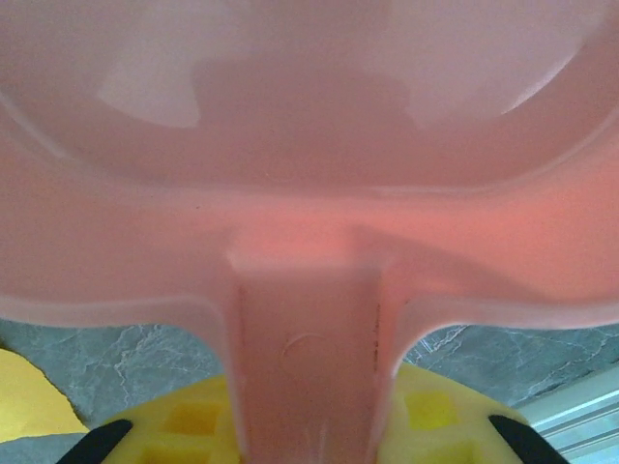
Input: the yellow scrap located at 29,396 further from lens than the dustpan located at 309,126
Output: yes
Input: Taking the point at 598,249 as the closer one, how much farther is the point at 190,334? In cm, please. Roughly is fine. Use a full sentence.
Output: From the viewpoint, the point at 190,334 is farther than the point at 598,249 by approximately 6 centimetres.
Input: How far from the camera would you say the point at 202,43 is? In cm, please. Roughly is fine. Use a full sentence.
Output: The z-distance from the camera to the point at 202,43 is 7 centimetres.
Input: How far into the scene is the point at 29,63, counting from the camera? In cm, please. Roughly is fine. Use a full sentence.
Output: The z-distance from the camera to the point at 29,63 is 7 centimetres.
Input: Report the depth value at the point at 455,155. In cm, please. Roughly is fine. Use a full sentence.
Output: The point at 455,155 is at a depth of 8 centimetres.
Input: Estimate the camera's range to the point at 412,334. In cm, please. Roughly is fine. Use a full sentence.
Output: Looking through the camera, the point at 412,334 is about 6 centimetres away.
